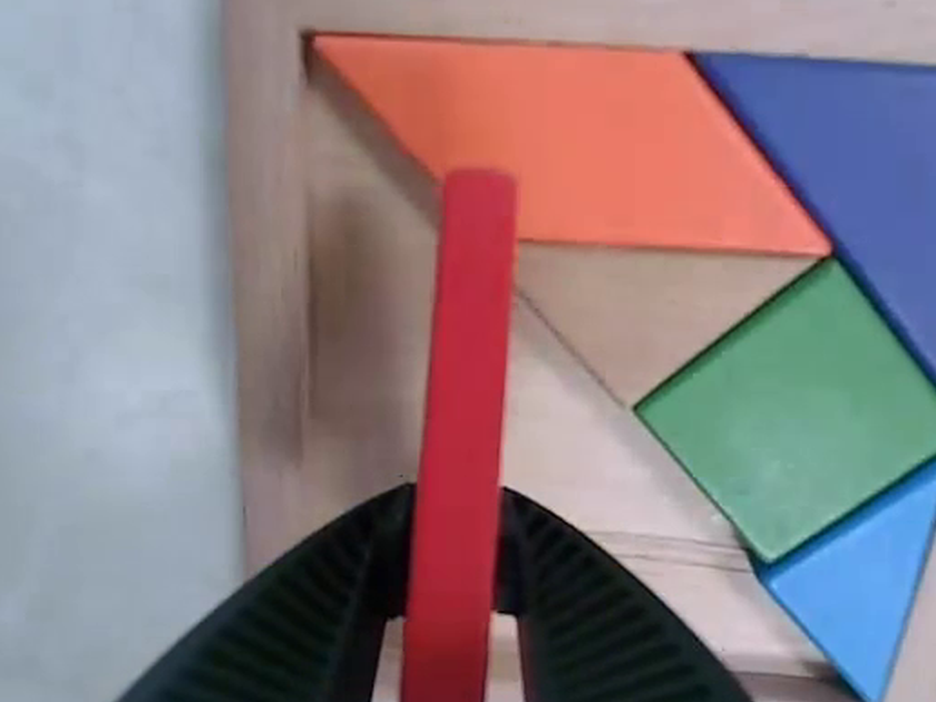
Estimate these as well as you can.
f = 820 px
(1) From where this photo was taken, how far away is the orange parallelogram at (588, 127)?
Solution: 4.3 inches.
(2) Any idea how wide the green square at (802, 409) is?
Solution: 1.4 inches.
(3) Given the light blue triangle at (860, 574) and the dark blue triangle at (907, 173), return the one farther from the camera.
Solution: The light blue triangle.
